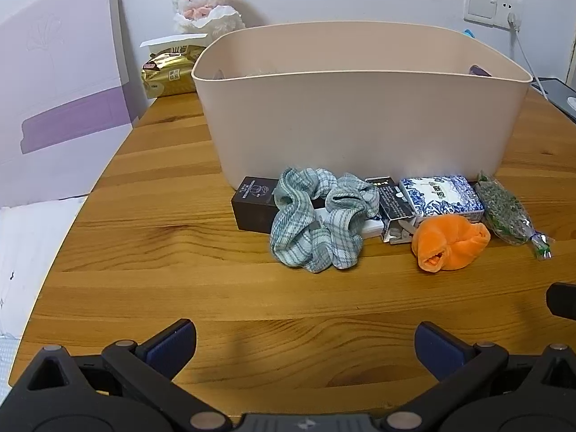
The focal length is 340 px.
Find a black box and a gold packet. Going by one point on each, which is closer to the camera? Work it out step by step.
Black box: pixel (252, 206), depth: about 25.2 cm
Gold packet: pixel (170, 73), depth: about 48.4 cm
Compare the depths: 25.2 < 48.4
Closer to the camera: black box
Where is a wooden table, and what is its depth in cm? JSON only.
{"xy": [171, 264], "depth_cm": 25.6}
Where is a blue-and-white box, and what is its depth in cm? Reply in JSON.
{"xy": [440, 192], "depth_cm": 26.3}
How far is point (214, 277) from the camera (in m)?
0.245
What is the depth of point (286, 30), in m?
0.345
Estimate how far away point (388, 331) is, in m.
0.208
